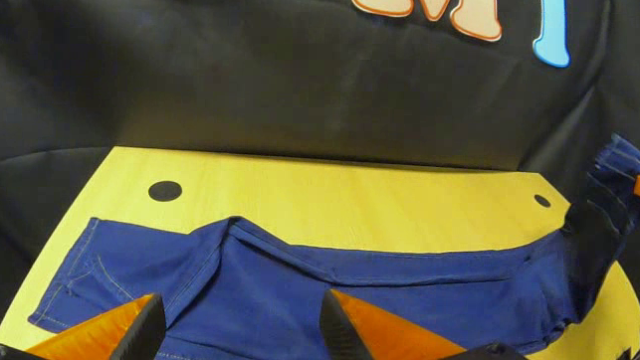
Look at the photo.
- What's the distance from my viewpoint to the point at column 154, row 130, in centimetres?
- 51.1 centimeters
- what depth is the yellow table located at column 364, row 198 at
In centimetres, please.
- 54.7 centimeters
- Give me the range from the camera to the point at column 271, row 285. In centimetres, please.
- 31.8 centimeters
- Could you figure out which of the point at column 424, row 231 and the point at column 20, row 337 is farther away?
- the point at column 424, row 231
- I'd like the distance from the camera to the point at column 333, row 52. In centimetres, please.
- 45.7 centimeters
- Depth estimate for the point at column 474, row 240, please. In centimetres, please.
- 50.1 centimeters
